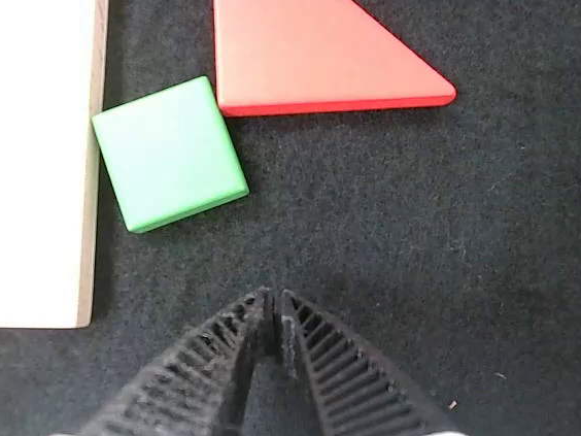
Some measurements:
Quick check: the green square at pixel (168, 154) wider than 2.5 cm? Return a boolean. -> True
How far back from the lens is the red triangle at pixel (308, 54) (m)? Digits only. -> 0.148
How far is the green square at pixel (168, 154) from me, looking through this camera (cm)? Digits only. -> 14.3
